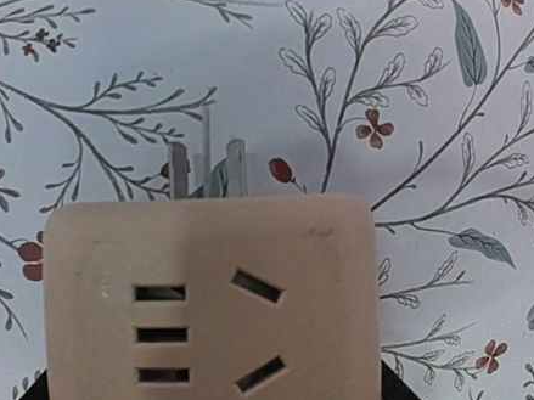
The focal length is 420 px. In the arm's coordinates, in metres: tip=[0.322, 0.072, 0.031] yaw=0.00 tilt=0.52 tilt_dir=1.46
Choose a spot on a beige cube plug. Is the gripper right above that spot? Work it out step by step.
Beige cube plug: at (204, 316)
Where the gripper would land: (210, 323)
Error right in the image ≈ -0.004 m
Error up in the image ≈ 0.024 m
Image right, in the arm's axes = (cos(yaw), sin(yaw)) = (cos(0.00), sin(0.00)) = (1.000, 0.000)
Image up, in the arm's axes = (-sin(yaw), cos(yaw)) = (0.000, 1.000)
Move = error right × image right + error up × image up = -0.004 × (1.000, 0.000) + 0.024 × (0.000, 1.000) = (-0.004, 0.024) m
New position = tip + move = (0.322, 0.072) + (-0.004, 0.024) = (0.318, 0.096) m
Distance to move = √((-0.004)² + 0.024²) = 0.024 m
Lined up (within 0.02 m)? 0.024 ≥ 0.02, so no
